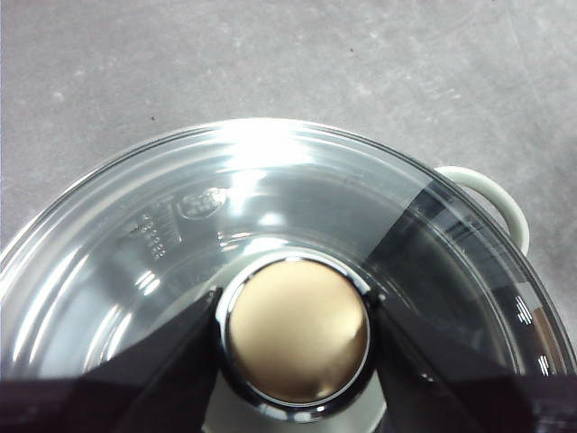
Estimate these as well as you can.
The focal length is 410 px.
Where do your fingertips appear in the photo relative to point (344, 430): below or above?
The fingertips appear above point (344, 430) in the photo.
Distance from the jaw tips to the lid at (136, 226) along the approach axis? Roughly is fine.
8 cm in the pointing direction.
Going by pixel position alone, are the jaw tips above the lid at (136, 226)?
Nope.
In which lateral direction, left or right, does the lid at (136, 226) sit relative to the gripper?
Should be left.
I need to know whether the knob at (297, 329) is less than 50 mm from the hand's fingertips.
yep
